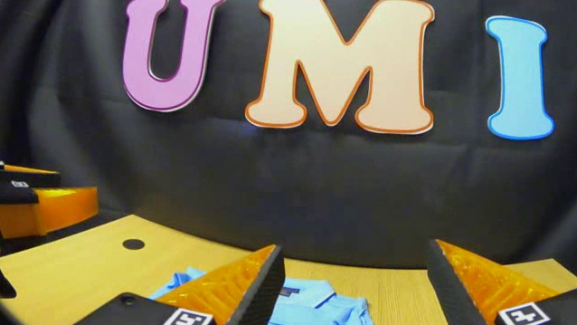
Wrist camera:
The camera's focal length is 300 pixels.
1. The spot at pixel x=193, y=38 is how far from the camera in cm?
51.0
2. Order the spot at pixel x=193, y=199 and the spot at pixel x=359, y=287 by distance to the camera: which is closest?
spot at pixel x=359, y=287
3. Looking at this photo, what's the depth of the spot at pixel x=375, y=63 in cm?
49.0
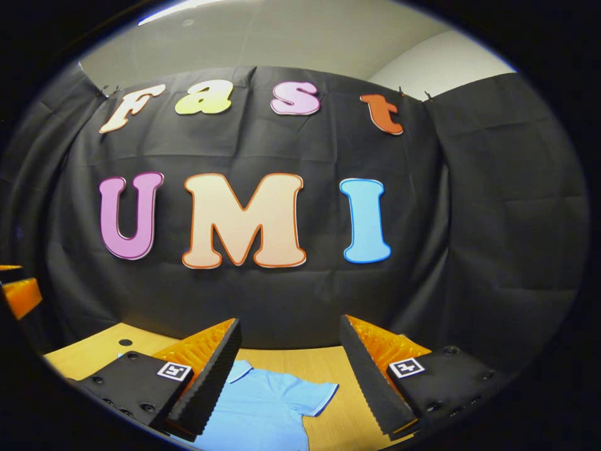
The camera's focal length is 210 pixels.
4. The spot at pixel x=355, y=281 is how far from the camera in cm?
59.5
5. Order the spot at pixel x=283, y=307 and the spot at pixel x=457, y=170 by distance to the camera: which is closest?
spot at pixel x=283, y=307
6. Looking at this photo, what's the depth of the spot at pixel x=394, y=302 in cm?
63.3
